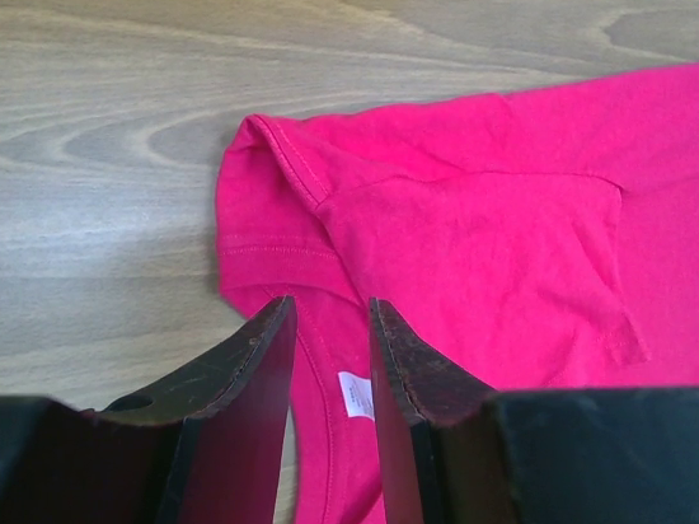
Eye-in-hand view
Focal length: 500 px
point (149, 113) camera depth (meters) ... 0.233
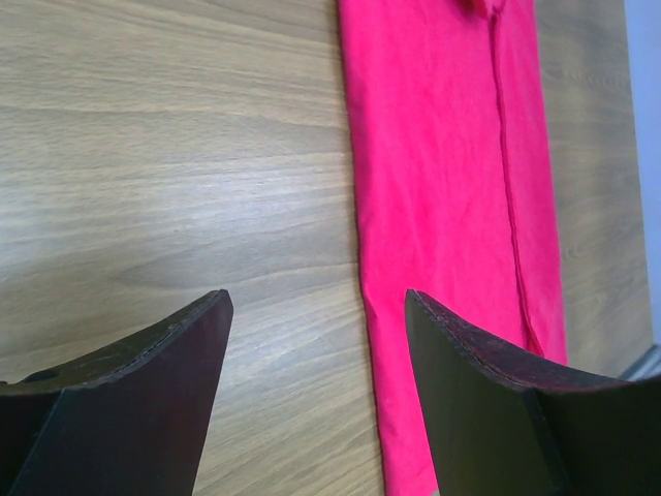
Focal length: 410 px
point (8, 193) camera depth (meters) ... 0.167
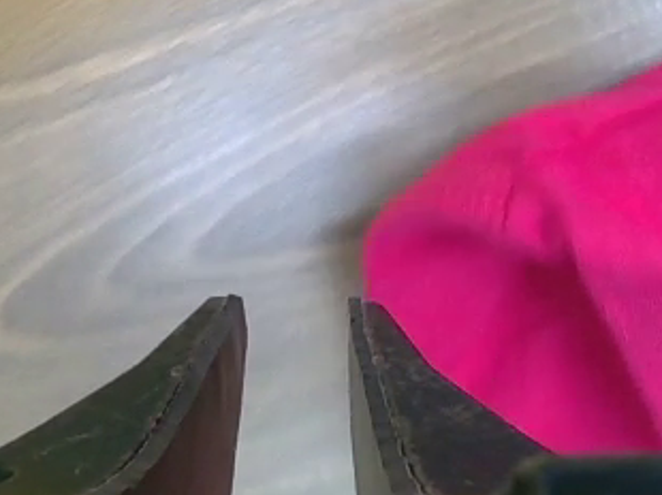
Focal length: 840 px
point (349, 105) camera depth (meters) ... 0.190
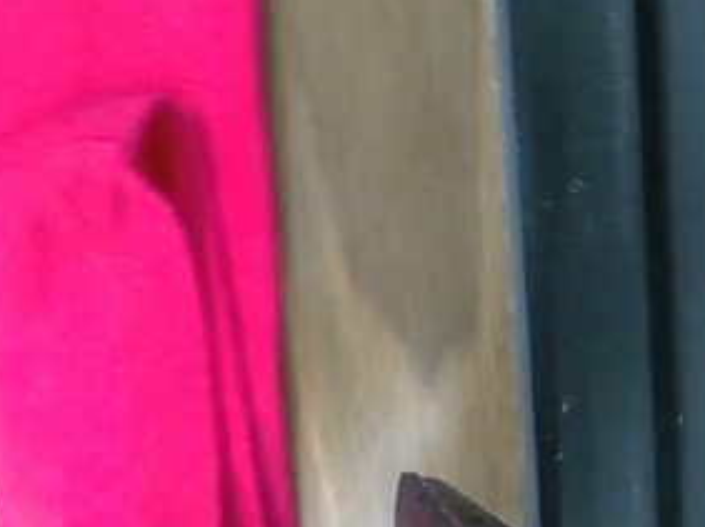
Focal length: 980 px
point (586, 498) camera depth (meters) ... 0.164
